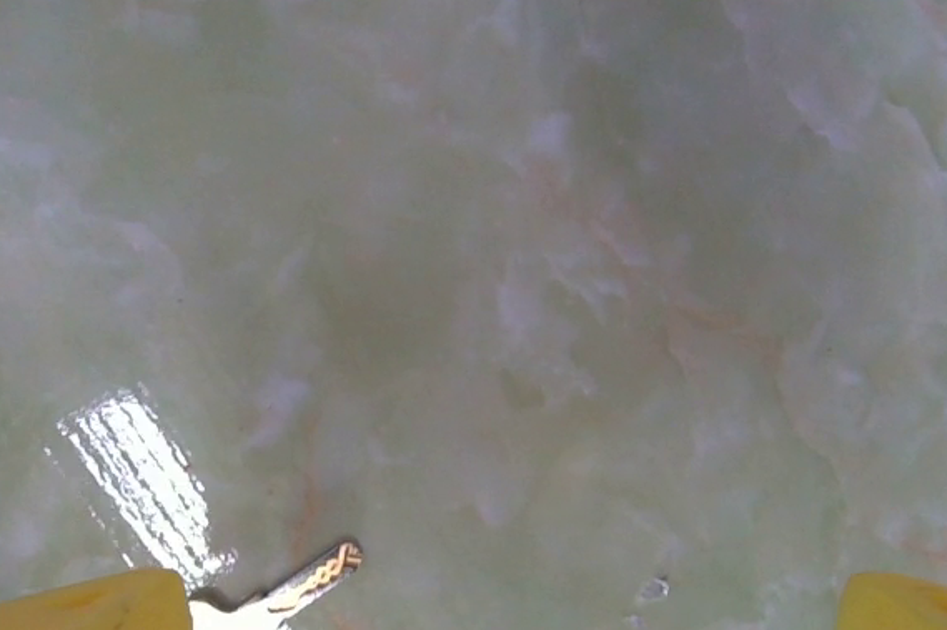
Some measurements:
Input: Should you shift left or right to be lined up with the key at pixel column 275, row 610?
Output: Going by the photo, left.
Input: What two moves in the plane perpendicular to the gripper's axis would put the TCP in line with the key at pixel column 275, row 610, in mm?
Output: Move the gripper 54 mm left and 49 mm down.
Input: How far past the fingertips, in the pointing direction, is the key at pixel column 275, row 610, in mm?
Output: Around 31 mm forward.
